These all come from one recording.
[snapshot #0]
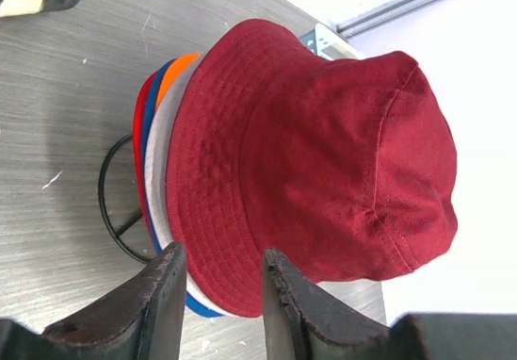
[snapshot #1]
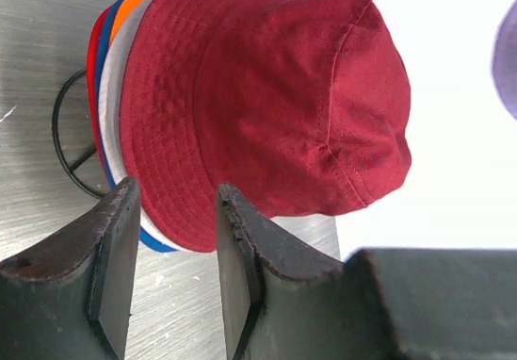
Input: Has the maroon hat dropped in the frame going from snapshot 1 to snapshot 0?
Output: Yes
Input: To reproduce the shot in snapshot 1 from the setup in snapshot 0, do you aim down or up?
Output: Down
